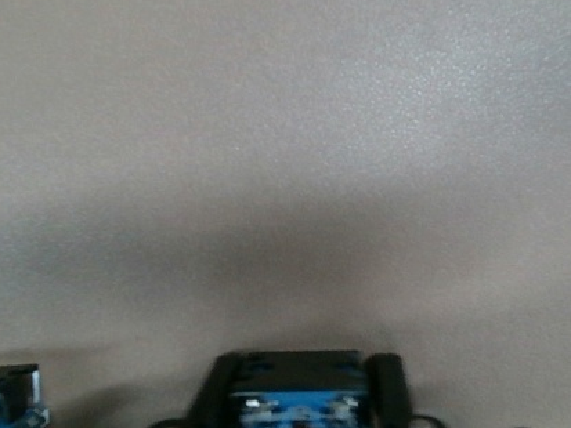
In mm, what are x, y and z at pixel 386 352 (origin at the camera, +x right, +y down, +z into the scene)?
(30, 41, 159)

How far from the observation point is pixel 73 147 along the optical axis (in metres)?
0.162

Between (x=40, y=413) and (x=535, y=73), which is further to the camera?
(x=40, y=413)

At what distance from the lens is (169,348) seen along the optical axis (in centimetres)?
16.5

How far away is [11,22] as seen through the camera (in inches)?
6.31

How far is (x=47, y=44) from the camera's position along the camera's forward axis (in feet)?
0.525

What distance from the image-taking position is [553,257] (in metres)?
0.151

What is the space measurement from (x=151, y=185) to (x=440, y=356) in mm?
99

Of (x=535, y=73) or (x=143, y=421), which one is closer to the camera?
(x=535, y=73)

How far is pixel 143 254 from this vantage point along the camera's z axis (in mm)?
163

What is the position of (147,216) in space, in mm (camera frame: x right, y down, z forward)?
(-40, 0, 162)

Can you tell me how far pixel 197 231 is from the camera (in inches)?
6.35

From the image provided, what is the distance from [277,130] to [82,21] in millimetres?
64

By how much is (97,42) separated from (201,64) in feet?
0.101

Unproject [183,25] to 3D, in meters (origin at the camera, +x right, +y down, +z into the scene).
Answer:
(-0.029, -0.054, 0.155)

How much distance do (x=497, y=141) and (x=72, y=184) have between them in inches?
4.91

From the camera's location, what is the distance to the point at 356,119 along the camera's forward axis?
0.153m

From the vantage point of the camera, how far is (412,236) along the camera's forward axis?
0.509 ft

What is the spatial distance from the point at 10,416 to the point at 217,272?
6.8 centimetres

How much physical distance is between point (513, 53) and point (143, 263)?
0.409 feet
